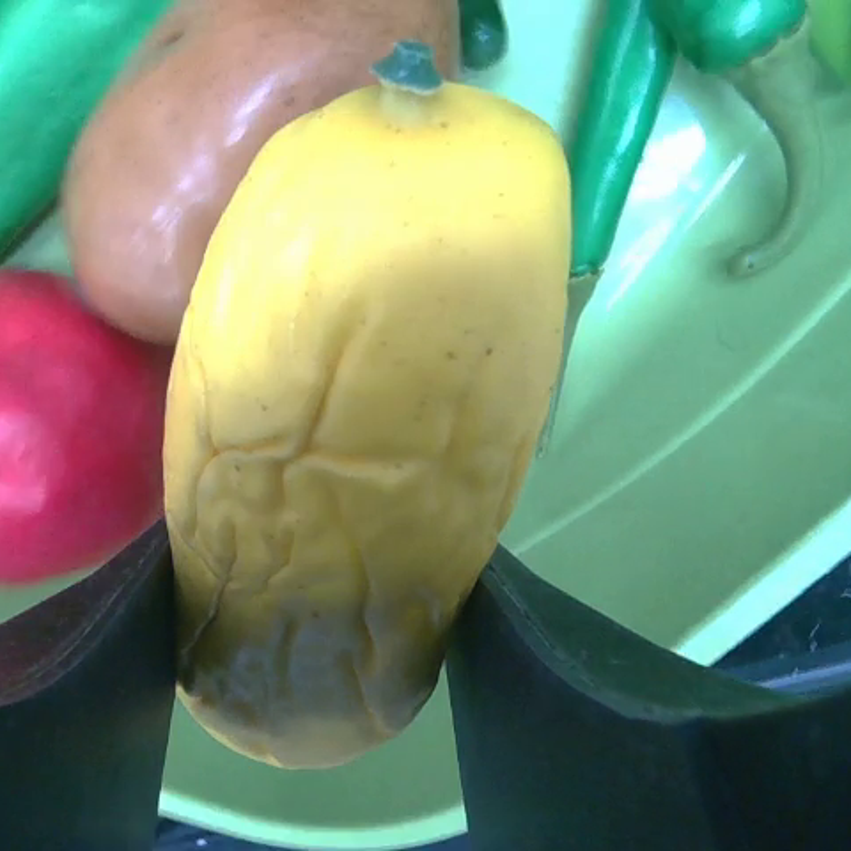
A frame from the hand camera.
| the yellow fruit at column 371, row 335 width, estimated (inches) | 1.8 |
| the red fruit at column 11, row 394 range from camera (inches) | 5.4 |
